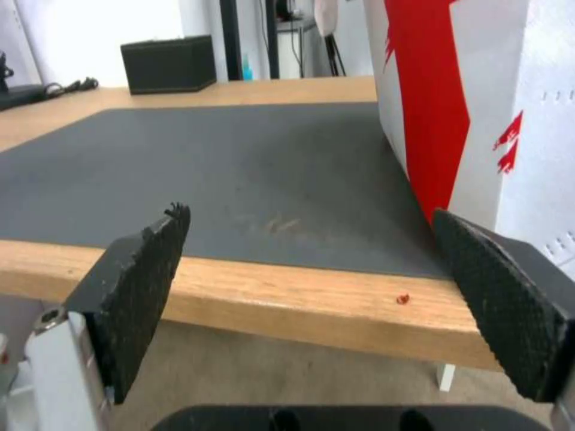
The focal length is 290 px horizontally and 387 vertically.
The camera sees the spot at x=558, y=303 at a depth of 7.2 cm.
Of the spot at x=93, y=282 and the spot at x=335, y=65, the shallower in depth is the spot at x=93, y=282.
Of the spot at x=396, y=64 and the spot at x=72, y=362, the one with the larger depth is the spot at x=396, y=64.
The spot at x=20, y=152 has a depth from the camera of 48.1 cm.
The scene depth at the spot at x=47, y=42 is 92.5 cm.
